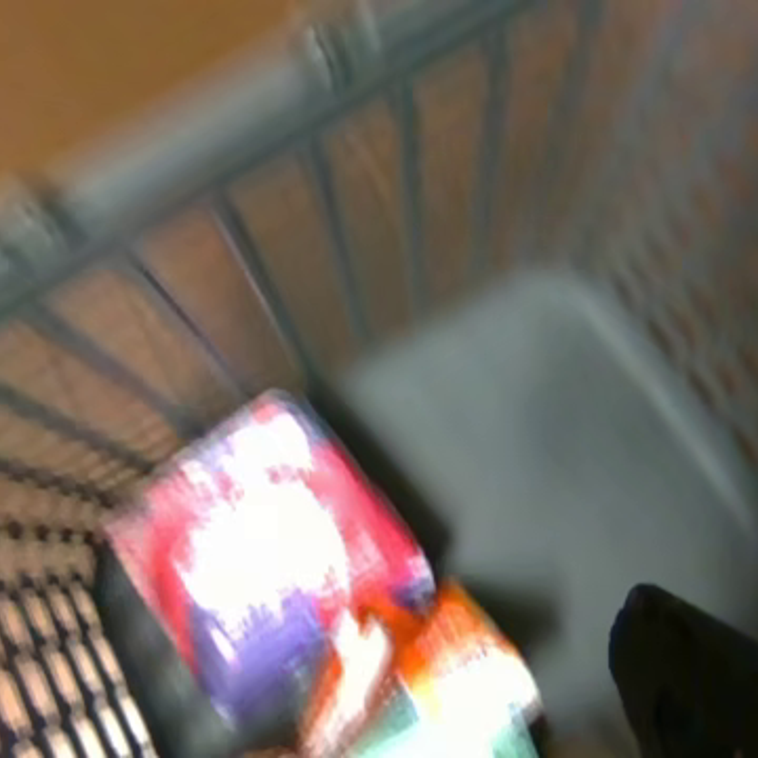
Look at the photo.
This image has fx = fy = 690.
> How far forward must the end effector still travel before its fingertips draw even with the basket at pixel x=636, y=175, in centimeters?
26.0
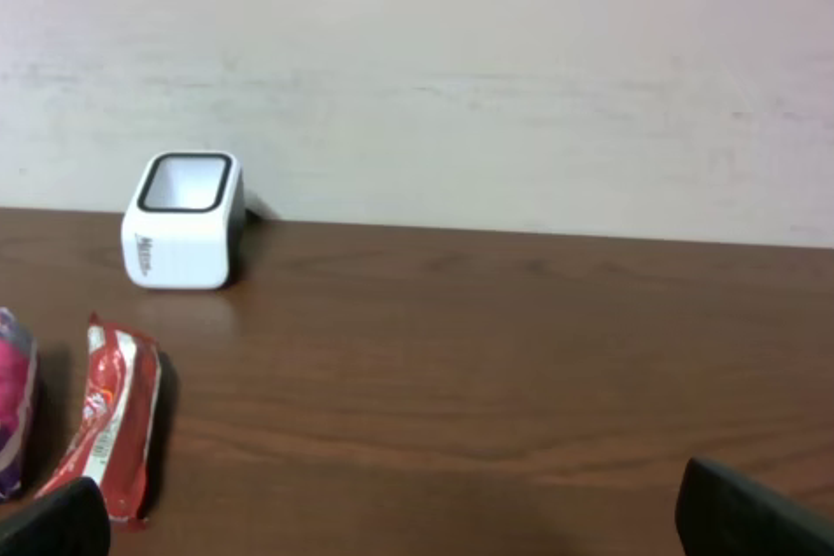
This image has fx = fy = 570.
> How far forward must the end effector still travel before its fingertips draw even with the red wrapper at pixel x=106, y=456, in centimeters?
15.4
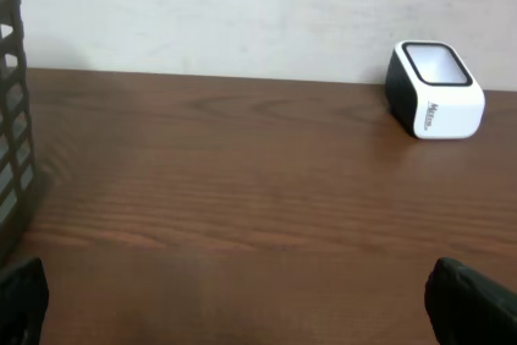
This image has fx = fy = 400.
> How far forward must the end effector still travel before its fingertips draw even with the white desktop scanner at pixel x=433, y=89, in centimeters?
37.5
